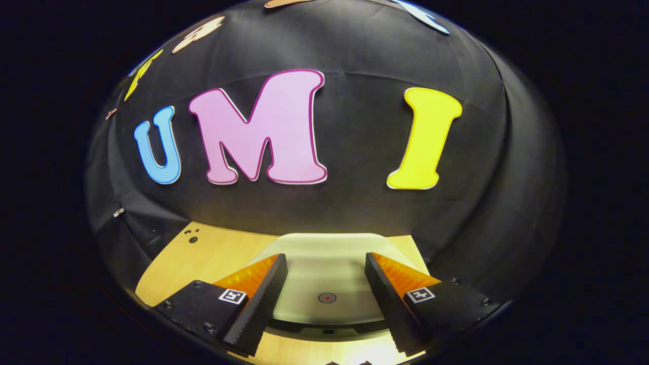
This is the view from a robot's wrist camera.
In terms of distance to the camera, which is greater: point (302, 136) or point (206, 172)?
[A] point (302, 136)
[B] point (206, 172)
[B]
I'd like the distance from the camera to point (457, 158).
[A] 0.326 m
[B] 0.177 m
[C] 0.601 m
[A]
How far do you reckon point (216, 146) is from point (240, 139)?
[A] 0.079 m
[B] 0.039 m
[A]
How far would I have to move to get from point (302, 136) to point (206, 172) in a straight line?
[A] 0.320 m
[B] 0.637 m
[C] 2.535 m
[D] 1.271 m
[A]
Determine whether point (216, 146) is positioned at a distance of less than 0.2 m from the camera.
[A] No
[B] Yes
[A]
